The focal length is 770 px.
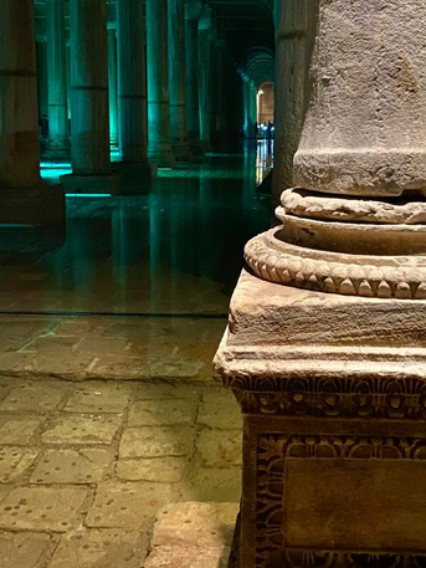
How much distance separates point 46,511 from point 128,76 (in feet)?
42.5

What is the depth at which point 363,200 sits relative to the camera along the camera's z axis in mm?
1836

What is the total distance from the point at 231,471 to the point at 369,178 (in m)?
1.75

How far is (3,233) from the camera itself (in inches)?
370

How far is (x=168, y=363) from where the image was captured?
4.47 metres

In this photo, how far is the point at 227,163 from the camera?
2306 centimetres

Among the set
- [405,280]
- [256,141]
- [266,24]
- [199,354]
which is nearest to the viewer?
[405,280]

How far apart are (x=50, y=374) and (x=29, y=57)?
626 centimetres

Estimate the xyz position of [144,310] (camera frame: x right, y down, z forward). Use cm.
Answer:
(-49, 18, 566)

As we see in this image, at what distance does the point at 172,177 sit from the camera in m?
17.6

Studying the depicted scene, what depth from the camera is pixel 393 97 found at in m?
1.78

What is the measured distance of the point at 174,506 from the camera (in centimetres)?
286

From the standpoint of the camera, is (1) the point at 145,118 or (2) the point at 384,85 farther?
(1) the point at 145,118

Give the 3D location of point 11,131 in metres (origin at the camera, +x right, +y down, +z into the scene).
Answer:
(-2.49, -1.90, 9.58)

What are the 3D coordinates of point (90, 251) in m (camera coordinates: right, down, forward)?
(-1.26, -0.34, 8.02)

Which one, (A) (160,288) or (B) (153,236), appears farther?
(B) (153,236)

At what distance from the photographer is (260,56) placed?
52.4 metres

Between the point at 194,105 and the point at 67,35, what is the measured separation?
7.83 metres

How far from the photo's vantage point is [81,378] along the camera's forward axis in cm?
430

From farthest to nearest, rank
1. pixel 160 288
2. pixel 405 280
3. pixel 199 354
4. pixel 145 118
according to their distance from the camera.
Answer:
1. pixel 145 118
2. pixel 160 288
3. pixel 199 354
4. pixel 405 280

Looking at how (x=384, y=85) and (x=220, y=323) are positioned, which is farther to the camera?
(x=220, y=323)

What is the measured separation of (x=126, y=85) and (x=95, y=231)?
654 cm

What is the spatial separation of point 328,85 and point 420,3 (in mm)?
293
